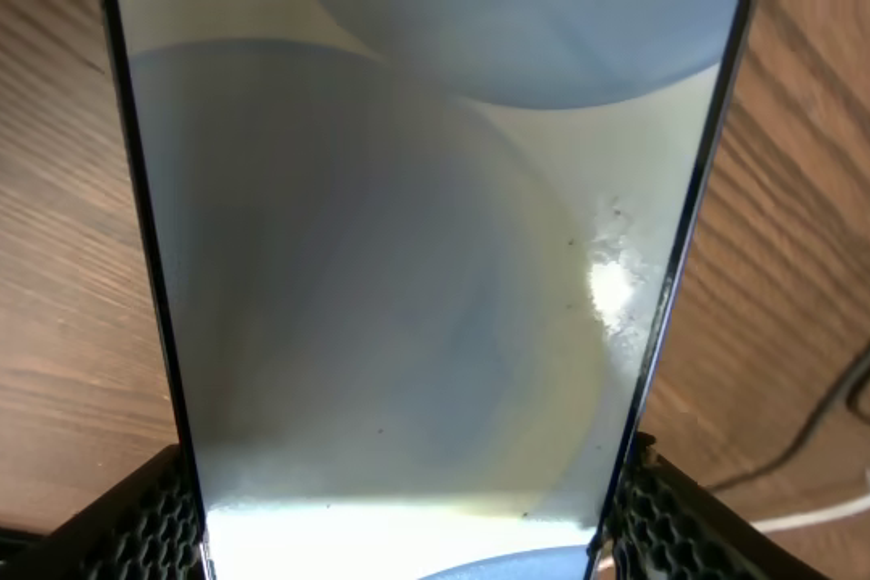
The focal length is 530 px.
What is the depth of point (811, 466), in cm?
37.2
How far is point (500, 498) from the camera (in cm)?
8.6
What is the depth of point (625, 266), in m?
0.070
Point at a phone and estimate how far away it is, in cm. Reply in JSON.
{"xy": [405, 276], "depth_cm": 7.1}
